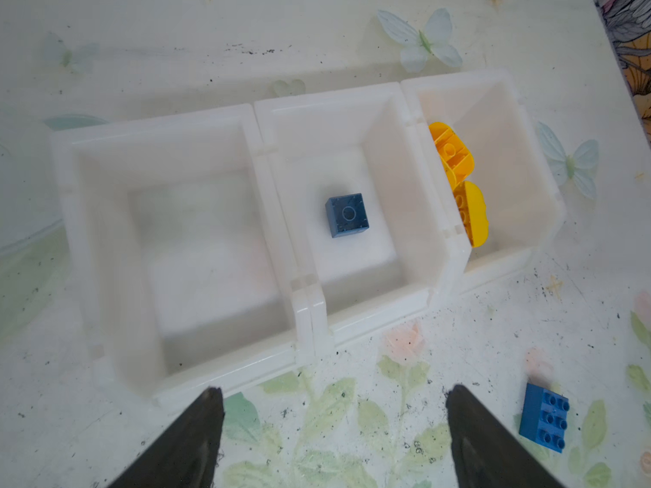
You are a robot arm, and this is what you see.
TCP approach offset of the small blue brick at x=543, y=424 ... 11.1 cm
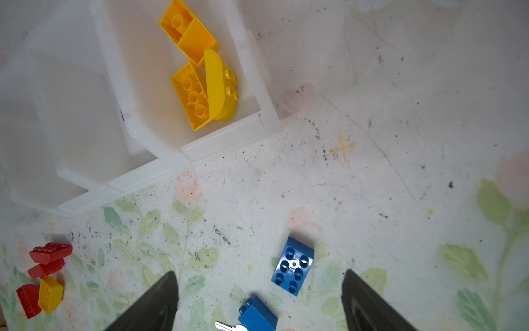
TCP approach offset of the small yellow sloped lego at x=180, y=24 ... 16.4 cm
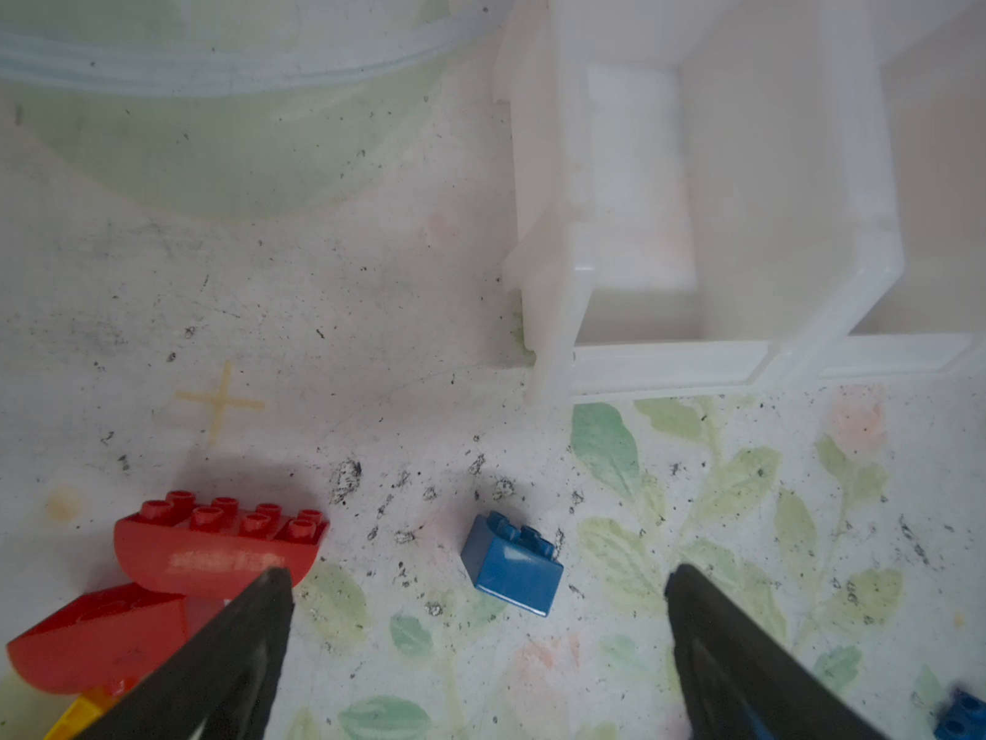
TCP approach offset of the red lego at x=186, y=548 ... 3.5 cm
